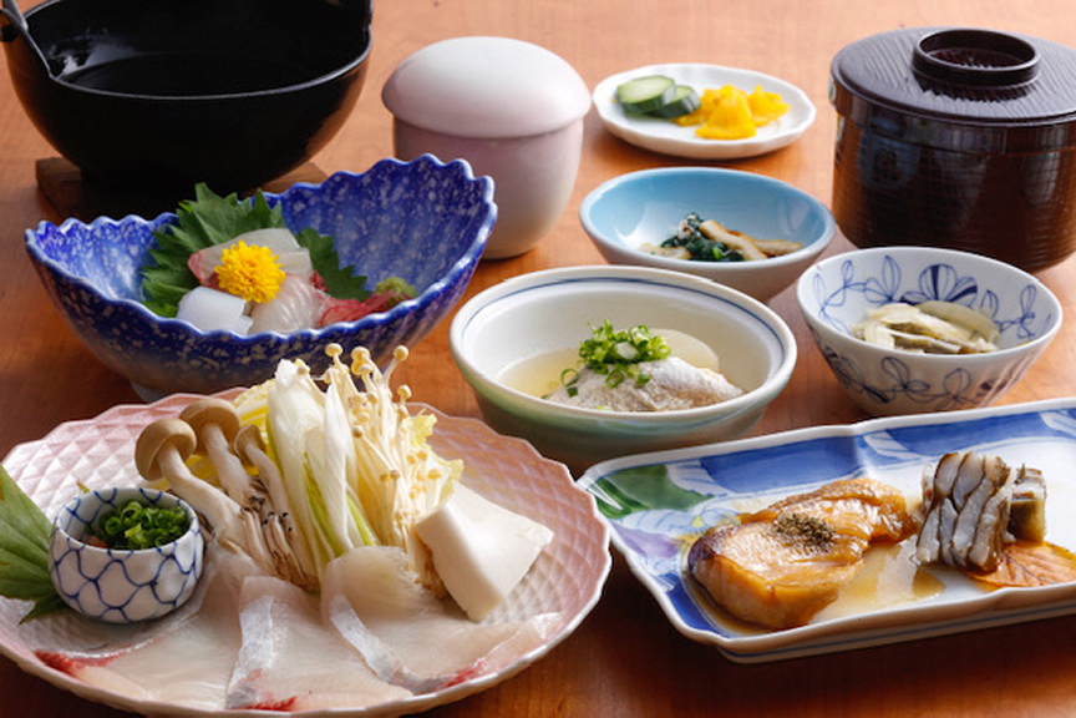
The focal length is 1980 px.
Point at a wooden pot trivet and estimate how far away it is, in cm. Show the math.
Position in the image: (125, 197)
Endpoints: (42, 192), (324, 177)
Apparent size = sqrt((324 - 42)^2 + (192 - 177)^2) = 282 px
Physical size ≈ 13.0 cm
Distance = focal length * physical size / apparent size = 1980 * 13.0 / 282 = 91.3 cm
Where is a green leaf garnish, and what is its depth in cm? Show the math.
Position in the image: (224, 228)
Endpoints: (152, 248), (364, 278)
Apparent size = sqrt((364 - 152)^2 + (278 - 248)^2) = 214 px
Physical size ≈ 9.0 cm
Distance = focal length * physical size / apparent size = 1980 * 9.0 / 214 = 83.3 cm
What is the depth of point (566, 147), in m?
0.912
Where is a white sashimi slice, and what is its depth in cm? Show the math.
Position in the image: (421, 618)
Endpoints: (324, 579), (516, 658)
Apparent size = sqrt((516 - 324)^2 + (658 - 579)^2) = 208 px
Physical size ≈ 6.9 cm
Distance = focal length * physical size / apparent size = 1980 * 6.9 / 208 = 65.7 cm
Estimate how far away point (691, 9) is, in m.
1.288
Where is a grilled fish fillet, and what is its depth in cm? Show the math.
Position in the image: (797, 551)
Endpoints: (707, 591), (904, 504)
Apparent size = sqrt((904 - 707)^2 + (591 - 504)^2) = 215 px
Physical size ≈ 7.4 cm
Distance = focal length * physical size / apparent size = 1980 * 7.4 / 215 = 68.1 cm
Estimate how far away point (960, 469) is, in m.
0.712
